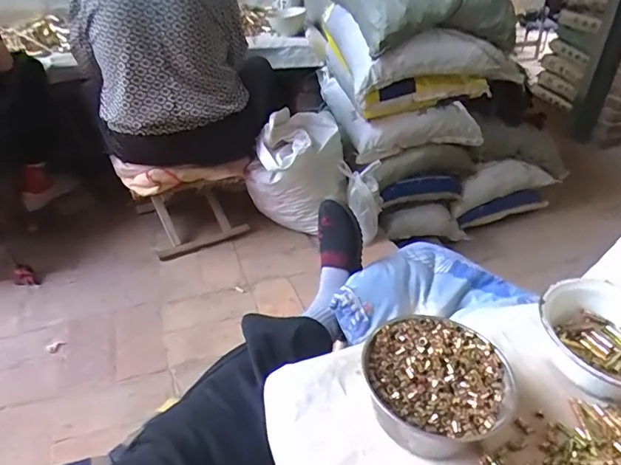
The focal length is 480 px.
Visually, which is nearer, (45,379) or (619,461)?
(619,461)

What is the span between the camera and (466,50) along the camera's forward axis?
1403mm

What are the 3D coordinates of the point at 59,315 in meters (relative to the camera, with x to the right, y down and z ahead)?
(-0.636, 0.211, 1.220)

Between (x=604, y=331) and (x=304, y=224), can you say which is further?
(x=304, y=224)

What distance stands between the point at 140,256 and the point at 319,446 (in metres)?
1.071

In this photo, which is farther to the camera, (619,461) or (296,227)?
(296,227)

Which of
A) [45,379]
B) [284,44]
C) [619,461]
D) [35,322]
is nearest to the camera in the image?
[619,461]

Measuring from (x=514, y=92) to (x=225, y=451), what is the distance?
170.7cm

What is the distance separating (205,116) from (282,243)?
1.484ft

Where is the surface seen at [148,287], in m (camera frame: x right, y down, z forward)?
(-0.439, 0.150, 1.307)

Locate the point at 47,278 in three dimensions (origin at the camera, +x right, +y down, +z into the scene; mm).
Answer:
(-713, 125, 1306)

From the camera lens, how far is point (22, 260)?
1.272 m

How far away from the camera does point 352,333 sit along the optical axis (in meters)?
0.832

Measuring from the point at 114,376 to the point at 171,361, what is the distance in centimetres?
12.6

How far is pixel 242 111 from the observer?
53.19 inches

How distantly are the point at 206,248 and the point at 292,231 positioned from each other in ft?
0.965

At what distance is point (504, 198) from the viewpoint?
1.899 m

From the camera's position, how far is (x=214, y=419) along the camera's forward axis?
1.828 ft

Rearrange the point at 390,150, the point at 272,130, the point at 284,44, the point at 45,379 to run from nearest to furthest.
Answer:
the point at 45,379
the point at 272,130
the point at 390,150
the point at 284,44

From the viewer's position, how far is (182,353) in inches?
44.89

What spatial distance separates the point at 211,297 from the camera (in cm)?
127.8

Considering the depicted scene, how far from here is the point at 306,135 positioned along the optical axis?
58.35 inches

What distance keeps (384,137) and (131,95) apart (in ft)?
2.435
